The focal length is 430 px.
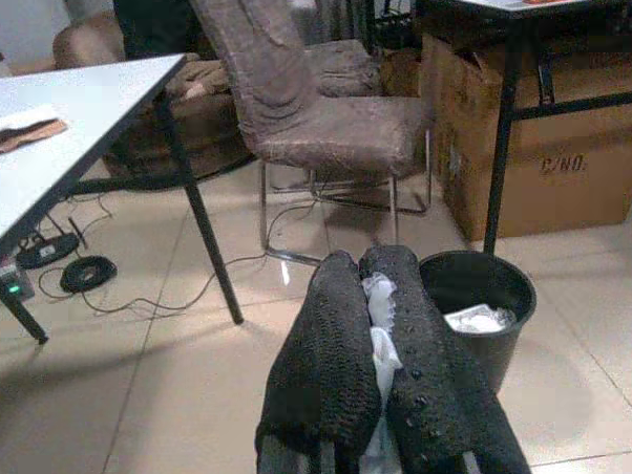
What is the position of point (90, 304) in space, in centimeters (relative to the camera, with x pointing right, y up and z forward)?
(-68.6, -20.6, 131.2)

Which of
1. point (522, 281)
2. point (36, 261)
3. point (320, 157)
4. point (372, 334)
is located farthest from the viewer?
point (36, 261)

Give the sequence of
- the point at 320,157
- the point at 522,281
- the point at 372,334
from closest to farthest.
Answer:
the point at 372,334 < the point at 522,281 < the point at 320,157

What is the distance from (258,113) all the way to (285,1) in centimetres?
38.8

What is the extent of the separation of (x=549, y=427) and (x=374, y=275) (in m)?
0.979

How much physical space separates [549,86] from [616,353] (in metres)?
0.621

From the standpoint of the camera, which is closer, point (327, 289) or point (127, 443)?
point (327, 289)

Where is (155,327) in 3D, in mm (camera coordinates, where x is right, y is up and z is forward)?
(-446, -253, 1201)

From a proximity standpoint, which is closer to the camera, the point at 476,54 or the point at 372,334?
the point at 372,334

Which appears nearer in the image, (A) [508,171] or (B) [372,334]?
(B) [372,334]

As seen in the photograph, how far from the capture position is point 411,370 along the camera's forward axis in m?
0.062

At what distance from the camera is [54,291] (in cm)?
138.7

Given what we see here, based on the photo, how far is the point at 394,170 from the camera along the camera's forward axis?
101.6 cm

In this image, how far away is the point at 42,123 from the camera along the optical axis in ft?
1.815

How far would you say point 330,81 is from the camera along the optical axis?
58.00 inches

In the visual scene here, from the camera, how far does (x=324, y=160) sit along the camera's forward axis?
1082mm

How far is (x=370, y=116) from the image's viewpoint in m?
1.167

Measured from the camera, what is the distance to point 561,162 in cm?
116.2

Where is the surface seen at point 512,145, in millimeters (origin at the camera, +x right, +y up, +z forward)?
(521, 244, 1124)

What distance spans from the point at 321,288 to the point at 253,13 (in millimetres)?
1247

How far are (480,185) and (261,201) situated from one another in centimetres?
63.1

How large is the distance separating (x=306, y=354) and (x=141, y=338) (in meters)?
1.235

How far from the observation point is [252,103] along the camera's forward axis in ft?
3.679
